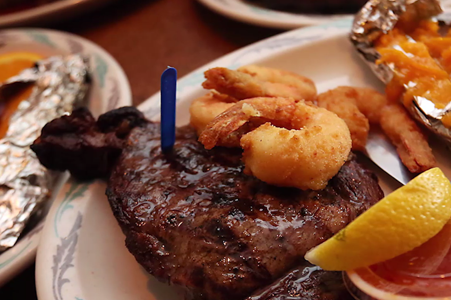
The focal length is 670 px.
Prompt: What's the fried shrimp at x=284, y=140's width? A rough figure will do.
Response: 37 millimeters.

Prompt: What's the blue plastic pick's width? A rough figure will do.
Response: 7 millimeters.

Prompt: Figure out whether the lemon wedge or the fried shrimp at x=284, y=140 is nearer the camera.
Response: The lemon wedge.

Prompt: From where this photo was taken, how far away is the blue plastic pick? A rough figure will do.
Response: 313 millimeters.

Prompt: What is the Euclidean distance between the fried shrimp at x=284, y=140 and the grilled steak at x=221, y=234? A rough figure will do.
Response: 47 millimeters.

